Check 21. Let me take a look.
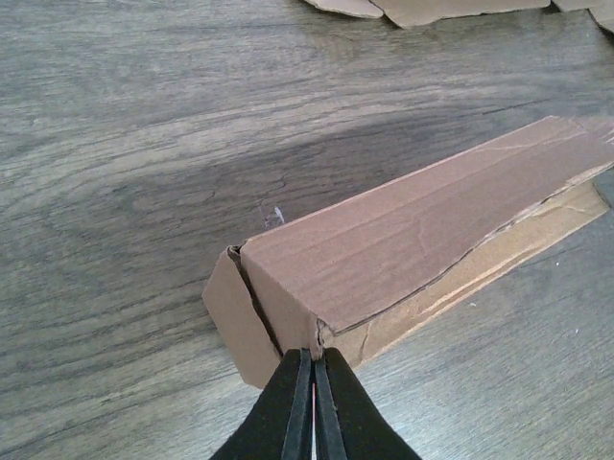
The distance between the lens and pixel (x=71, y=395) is 187 mm.
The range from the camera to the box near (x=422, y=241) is 115 mm.
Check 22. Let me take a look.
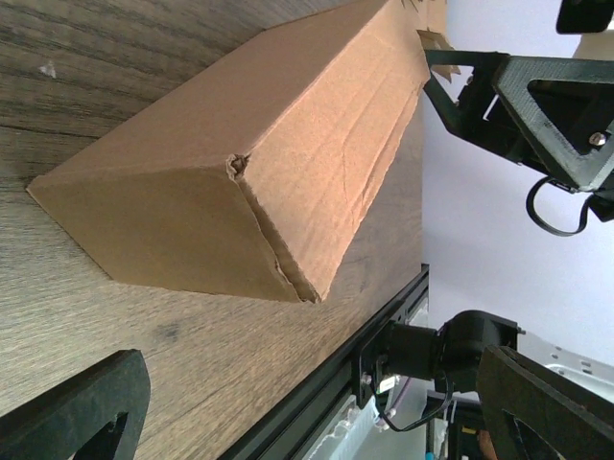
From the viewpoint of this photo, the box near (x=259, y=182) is 93 mm away.
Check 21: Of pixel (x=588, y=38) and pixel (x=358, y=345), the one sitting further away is pixel (x=588, y=38).
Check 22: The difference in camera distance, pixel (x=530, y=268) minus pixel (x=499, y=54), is 401 mm.
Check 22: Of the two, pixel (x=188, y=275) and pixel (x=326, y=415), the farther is pixel (x=326, y=415).
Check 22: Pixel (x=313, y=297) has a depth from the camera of 111 mm.
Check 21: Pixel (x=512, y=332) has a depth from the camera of 256 mm.
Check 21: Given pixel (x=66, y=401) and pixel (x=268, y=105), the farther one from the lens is pixel (x=268, y=105).
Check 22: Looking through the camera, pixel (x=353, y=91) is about 143 mm away.
